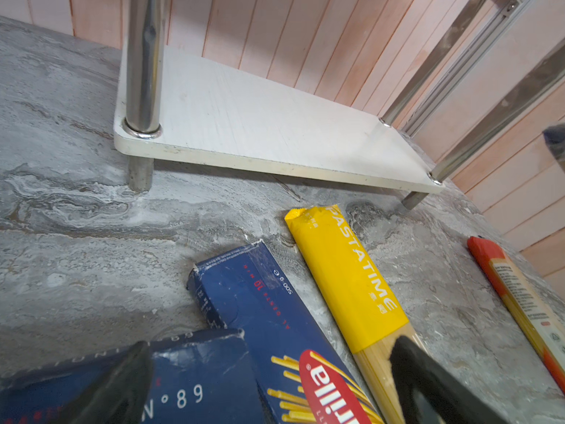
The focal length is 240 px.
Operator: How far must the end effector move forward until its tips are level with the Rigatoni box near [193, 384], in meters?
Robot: The Rigatoni box near [193, 384] is 0.008 m ahead.
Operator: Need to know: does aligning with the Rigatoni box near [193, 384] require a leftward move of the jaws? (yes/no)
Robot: yes
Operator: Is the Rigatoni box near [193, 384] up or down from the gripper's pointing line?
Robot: You'd move down.
